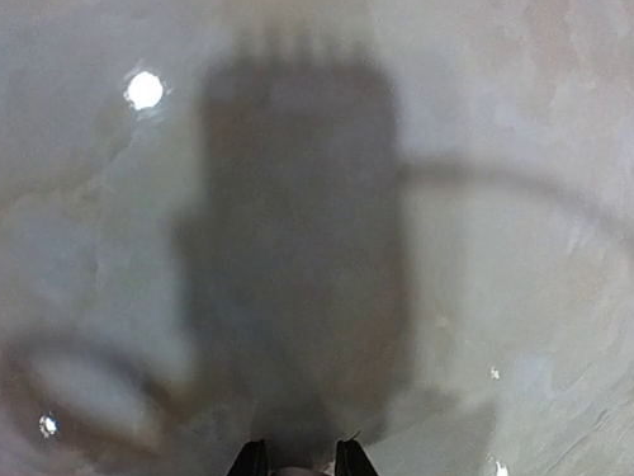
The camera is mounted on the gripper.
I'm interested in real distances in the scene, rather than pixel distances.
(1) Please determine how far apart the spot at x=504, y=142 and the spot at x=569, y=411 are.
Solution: 9.2 cm
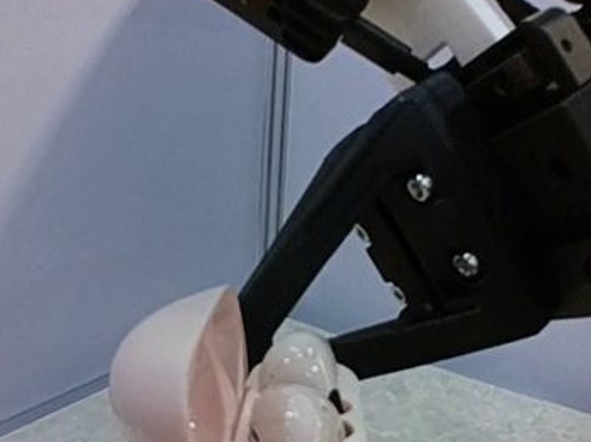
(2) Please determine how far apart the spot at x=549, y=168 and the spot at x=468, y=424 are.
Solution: 65.5 cm
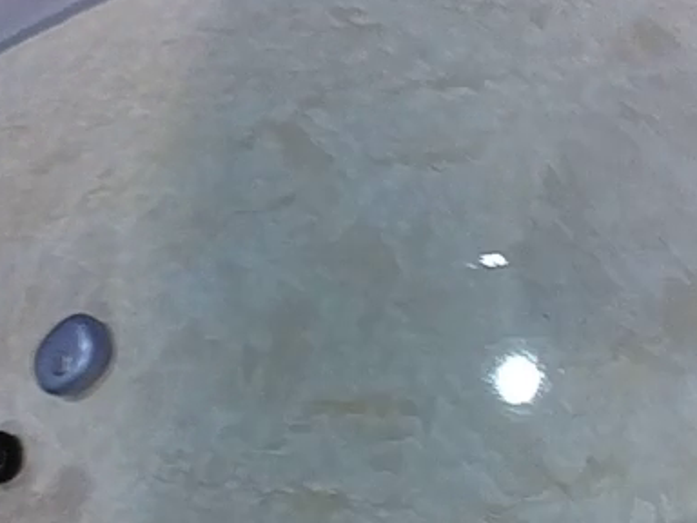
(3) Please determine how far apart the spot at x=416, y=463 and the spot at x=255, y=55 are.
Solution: 30.1 cm
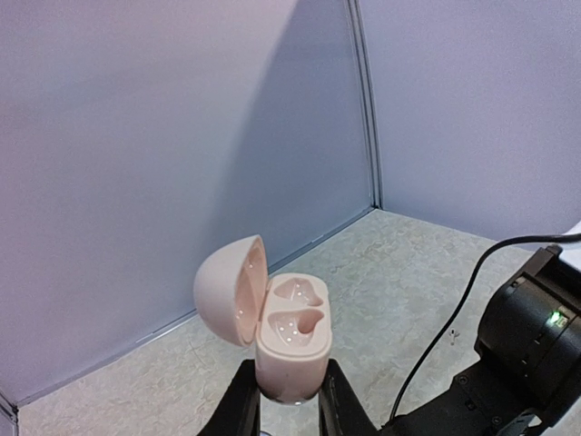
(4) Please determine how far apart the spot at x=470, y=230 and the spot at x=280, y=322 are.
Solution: 87.1 cm
